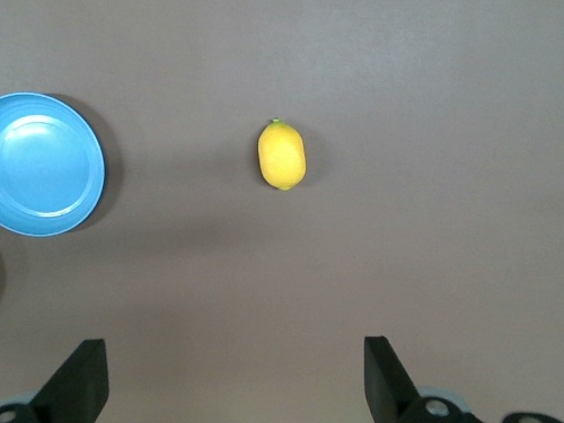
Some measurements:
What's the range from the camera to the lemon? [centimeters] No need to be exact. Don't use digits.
Fifty-four centimetres
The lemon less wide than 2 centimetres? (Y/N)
N
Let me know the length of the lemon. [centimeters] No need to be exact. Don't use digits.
Nine centimetres
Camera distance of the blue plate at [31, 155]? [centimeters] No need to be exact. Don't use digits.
Sixty centimetres
